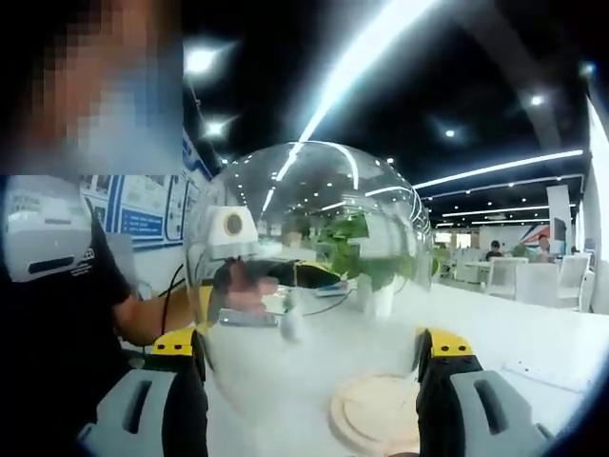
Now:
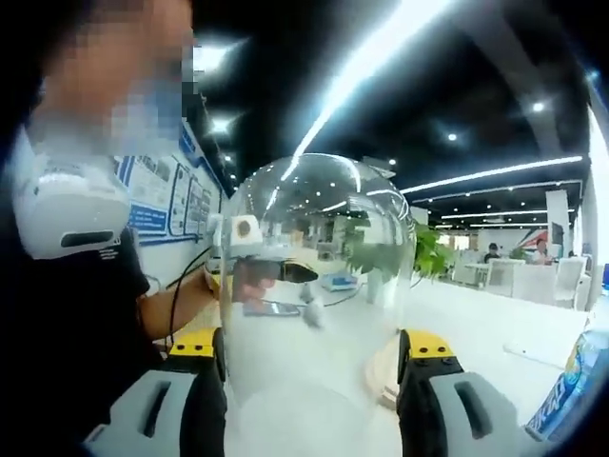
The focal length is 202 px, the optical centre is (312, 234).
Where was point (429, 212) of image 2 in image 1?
[430, 211]
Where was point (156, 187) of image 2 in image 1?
[151, 191]
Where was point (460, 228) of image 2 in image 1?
[461, 225]
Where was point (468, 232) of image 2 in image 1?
[470, 230]
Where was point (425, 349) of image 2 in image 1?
on the gripper
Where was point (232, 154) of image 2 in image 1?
[229, 157]
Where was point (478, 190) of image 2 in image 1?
[478, 187]
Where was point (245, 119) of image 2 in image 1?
[240, 120]
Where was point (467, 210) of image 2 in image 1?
[468, 208]
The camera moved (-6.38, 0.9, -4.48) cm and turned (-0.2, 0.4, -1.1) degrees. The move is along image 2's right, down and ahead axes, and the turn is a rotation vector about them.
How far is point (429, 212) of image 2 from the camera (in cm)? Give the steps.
Same point in image 1: (430, 211)
Lens distortion: too large to triangulate
Depth by eye ≈ 548.8 cm
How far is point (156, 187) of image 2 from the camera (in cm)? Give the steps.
Same point in image 1: (151, 191)
Lens distortion: too large to triangulate
Depth by eye ≈ 181.4 cm
